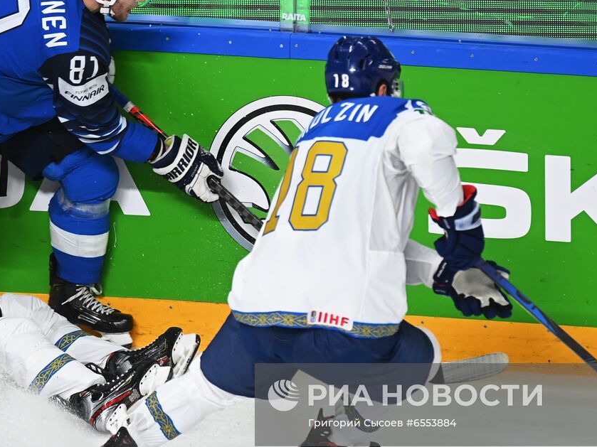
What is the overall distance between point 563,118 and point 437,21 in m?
0.59

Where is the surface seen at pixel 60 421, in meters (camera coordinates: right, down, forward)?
(-0.70, 0.58, 6.62)

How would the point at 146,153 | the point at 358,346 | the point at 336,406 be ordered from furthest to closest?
the point at 146,153 → the point at 336,406 → the point at 358,346

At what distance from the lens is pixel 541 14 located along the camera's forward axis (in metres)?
7.60

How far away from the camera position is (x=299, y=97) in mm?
7606

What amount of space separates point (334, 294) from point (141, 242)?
309 centimetres

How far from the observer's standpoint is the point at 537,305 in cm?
761

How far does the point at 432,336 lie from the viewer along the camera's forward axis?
17.6ft

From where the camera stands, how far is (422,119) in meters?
4.93

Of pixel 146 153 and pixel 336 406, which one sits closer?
pixel 336 406

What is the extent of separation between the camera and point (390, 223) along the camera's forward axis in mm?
5056

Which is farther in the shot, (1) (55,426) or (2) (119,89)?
(2) (119,89)

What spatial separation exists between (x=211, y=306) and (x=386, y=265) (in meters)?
2.99

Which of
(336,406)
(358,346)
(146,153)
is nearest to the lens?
(358,346)

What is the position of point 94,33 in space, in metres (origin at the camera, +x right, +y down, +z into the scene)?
(-0.63, -0.59, 6.96)

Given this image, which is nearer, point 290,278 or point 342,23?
point 290,278

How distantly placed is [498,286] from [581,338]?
6.81ft

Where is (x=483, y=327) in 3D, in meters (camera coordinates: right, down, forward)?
(0.63, 0.36, 7.72)

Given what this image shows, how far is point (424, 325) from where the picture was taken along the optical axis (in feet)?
25.6

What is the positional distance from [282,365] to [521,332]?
256cm

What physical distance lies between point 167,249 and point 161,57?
71cm

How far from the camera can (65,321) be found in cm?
737

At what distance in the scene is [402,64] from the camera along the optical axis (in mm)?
7491
